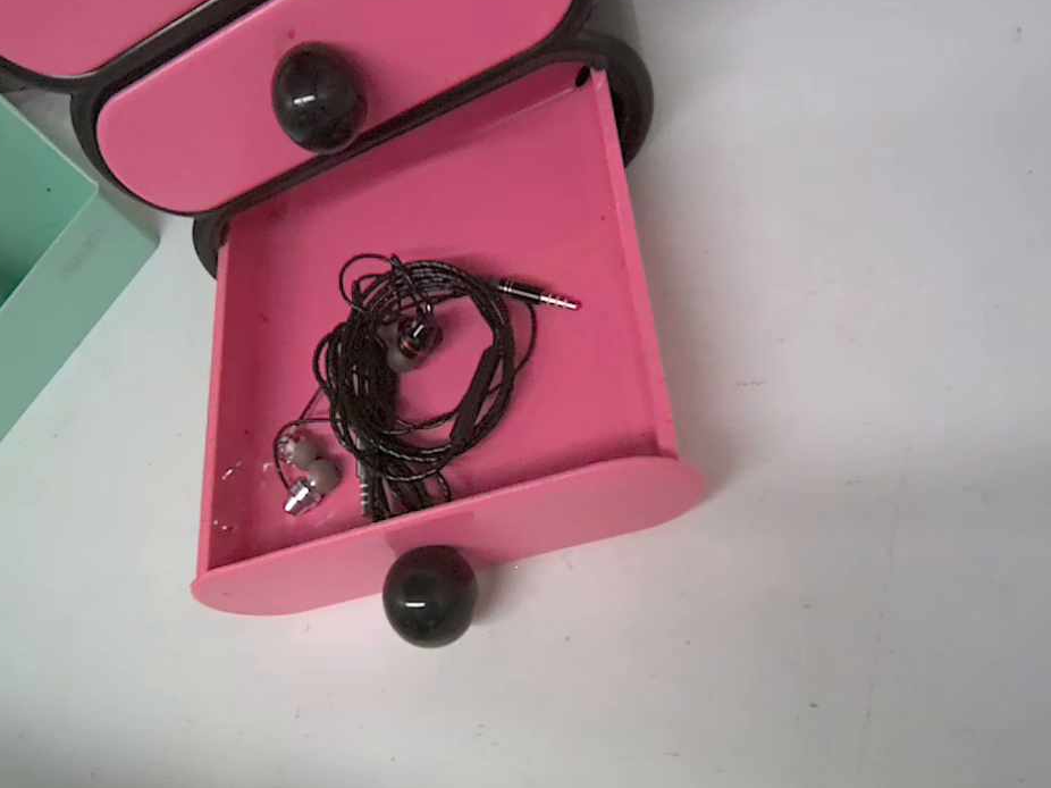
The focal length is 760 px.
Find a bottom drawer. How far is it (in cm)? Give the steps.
Location: (498, 192)
Opposite edges: (212, 389), (643, 286)
Span in the image = √((643 - 212)² + (389 - 286)²) = 443 px
Physical span ≈ 17.1 cm
Distance from the camera = focal length × physical span / span in the image = 760 × 17.1 / 443 = 29.3 cm
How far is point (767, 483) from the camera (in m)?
0.24
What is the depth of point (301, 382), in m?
0.32
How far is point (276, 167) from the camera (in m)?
0.29
